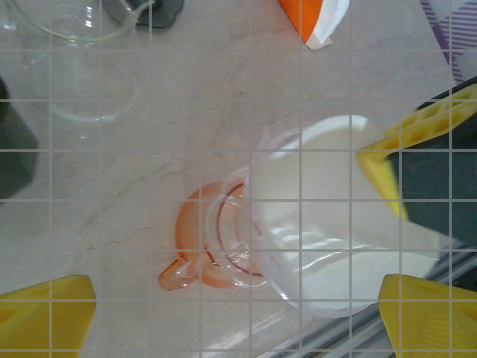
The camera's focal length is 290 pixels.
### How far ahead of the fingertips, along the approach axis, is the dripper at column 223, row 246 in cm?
Counting only the direction the gripper points, the dripper at column 223, row 246 is ahead of the jaw tips by 10.0 centimeters.

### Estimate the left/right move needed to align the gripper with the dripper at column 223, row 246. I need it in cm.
The TCP must translate sideways to align with the dripper at column 223, row 246, by 0.8 centimeters left.

